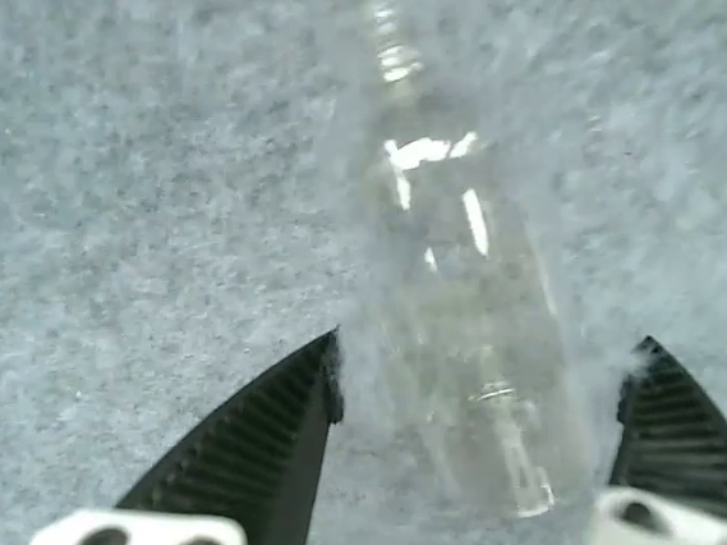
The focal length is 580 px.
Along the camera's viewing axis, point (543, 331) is 5.8 inches out.
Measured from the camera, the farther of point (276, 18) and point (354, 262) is point (354, 262).
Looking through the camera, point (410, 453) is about 6.8 inches away.
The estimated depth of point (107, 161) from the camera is 5.1 inches.
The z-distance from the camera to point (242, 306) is 5.8 inches.
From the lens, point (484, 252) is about 5.5 inches away.
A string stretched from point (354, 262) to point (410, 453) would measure 2.6 inches.
